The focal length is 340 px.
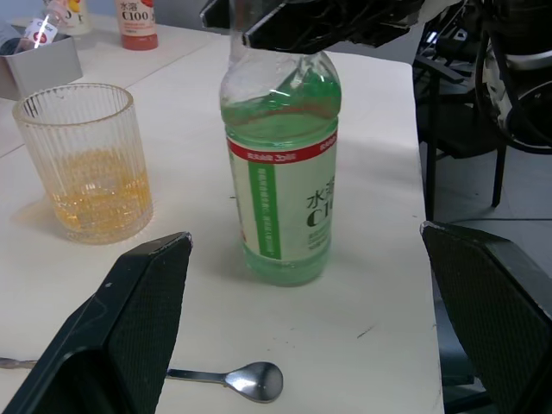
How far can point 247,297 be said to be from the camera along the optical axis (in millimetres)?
216

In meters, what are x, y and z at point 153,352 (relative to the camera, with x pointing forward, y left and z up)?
(0.072, 0.026, -0.031)

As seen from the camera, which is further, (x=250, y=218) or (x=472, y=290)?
(x=250, y=218)

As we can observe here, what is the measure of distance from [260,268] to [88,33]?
0.55m

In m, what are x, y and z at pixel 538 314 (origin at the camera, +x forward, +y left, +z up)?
(0.058, -0.046, -0.019)

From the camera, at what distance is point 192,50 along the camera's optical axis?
1.973ft

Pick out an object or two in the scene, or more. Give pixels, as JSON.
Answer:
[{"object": "ribbed glass", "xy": [85, 159]}]

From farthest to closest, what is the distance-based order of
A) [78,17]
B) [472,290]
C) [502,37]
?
[78,17] > [502,37] > [472,290]

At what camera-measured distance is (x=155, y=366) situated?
72 millimetres

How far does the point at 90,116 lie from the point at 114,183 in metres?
0.06

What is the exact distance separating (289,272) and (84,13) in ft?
1.86

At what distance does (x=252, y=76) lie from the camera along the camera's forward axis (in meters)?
0.15

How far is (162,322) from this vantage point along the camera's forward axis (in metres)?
0.08

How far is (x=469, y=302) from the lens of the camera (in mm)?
77

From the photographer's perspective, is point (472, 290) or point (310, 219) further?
point (310, 219)

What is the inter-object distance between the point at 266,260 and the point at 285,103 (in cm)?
9.9

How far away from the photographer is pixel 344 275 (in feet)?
0.77

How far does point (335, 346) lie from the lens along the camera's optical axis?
194 mm
